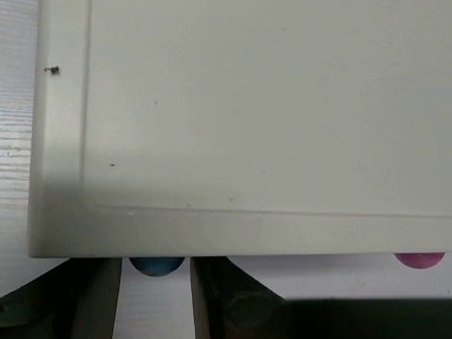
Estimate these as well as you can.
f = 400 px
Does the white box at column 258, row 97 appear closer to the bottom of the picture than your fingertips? No.
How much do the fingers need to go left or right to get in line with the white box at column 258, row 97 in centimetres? Right 2.6 centimetres.
